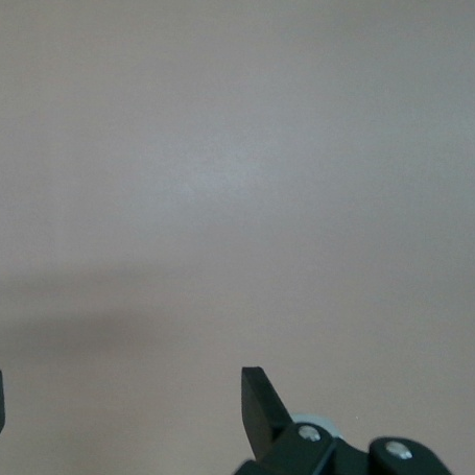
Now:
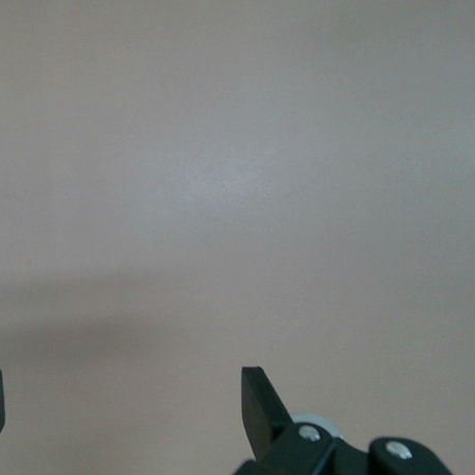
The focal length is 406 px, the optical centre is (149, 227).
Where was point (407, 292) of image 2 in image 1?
[408, 285]
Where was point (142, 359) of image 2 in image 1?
[142, 351]
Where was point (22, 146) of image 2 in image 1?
[21, 138]
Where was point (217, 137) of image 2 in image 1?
[218, 128]
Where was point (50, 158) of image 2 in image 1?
[49, 149]
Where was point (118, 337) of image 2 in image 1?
[118, 330]
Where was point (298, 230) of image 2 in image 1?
[299, 222]
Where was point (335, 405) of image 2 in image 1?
[335, 397]
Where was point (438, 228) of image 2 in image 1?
[440, 220]
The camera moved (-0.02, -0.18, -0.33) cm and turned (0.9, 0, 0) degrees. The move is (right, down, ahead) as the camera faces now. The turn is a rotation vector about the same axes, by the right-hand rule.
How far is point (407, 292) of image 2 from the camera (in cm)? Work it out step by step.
Match in image 1: (408, 285)
Lens distortion: small
Without the rotation = (408, 285) rotated by (-0.9, 0, 0) degrees = (409, 292)
Shift in x = 409 - 407 = 2 px, too small to triangulate
Depth ≈ 59.5 cm
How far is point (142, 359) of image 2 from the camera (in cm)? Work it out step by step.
Match in image 1: (142, 351)
Lens distortion: small
Without the rotation = (142, 351) rotated by (-0.9, 0, 0) degrees = (142, 358)
Shift in y = 358 - 359 = -1 px, too small to triangulate
Depth ≈ 60.4 cm
